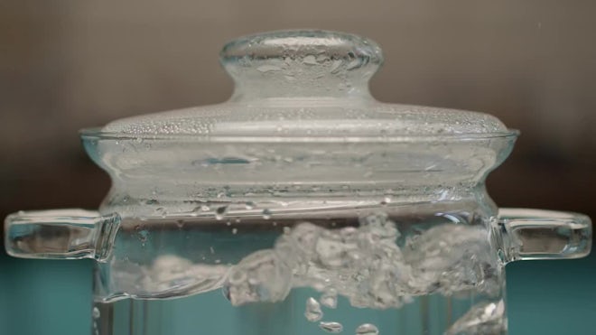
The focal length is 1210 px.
Along the camera's viewing axis, the glass lid at [295, 135] is 42.2 centimeters out.
The camera sees pixel [342, 205] at a depth of 43.5 centimeters.
The glass pot handle at [60, 234] is at a depth of 46.9 centimeters.
The direct distance between the glass lid at [295, 135] and the lid knob at [302, 65] works out to 6.5 centimeters.
In the real scene, the glass pot handle at [60, 234] and pixel [342, 205] are separated by 11.4 centimeters, point to point.
The depth of the lid knob is 48.0 centimeters.
